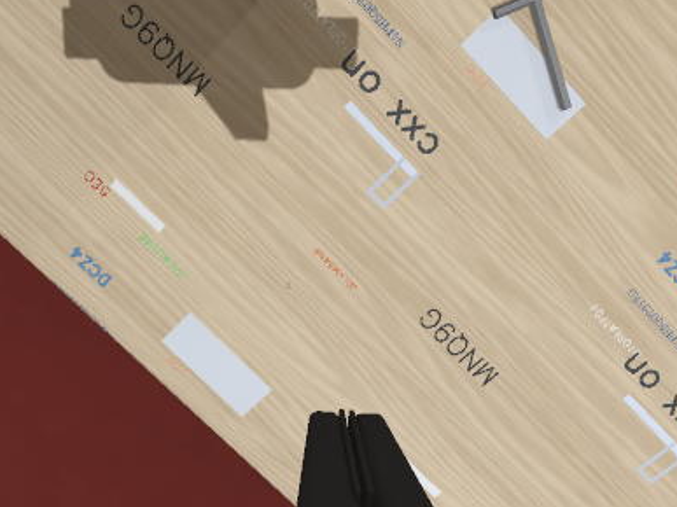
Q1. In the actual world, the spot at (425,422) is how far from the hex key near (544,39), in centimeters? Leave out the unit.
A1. 21.3

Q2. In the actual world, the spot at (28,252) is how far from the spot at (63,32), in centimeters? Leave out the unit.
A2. 12.1

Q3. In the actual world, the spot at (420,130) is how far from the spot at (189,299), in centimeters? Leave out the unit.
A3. 15.6

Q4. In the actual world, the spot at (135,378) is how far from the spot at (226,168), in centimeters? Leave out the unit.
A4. 55.3

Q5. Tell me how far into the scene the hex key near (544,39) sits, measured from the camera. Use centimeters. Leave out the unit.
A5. 27.5

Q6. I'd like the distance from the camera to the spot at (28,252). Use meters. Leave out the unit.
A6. 0.283

